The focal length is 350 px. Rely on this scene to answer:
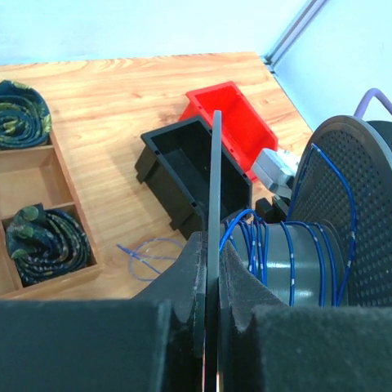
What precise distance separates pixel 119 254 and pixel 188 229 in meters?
0.103

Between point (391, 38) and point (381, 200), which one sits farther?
point (391, 38)

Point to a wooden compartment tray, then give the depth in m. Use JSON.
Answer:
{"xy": [63, 177], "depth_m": 0.455}

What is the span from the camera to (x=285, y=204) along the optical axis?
0.334 metres

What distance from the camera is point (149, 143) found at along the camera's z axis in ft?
1.628

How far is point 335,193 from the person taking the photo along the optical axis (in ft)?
0.565

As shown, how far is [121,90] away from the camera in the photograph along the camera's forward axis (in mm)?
629

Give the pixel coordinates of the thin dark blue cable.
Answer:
[293,263]

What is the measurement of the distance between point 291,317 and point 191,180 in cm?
56.3

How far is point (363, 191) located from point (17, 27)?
0.544m

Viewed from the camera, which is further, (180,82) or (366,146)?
(180,82)

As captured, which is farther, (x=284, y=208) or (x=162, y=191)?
(x=162, y=191)

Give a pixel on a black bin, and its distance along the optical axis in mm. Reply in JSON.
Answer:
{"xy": [188, 163], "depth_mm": 610}

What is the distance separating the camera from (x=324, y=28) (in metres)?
0.822

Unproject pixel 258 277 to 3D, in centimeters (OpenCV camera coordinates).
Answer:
(2.8, 3.6, 15.5)

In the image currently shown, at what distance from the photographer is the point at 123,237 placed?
1.628ft

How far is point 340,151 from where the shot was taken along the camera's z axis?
0.558ft

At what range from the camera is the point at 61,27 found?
54.8cm

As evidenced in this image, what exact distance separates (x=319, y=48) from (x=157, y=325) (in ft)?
3.100

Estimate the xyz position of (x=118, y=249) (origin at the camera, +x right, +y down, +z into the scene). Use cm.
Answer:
(-10.6, 7.3, 48.5)
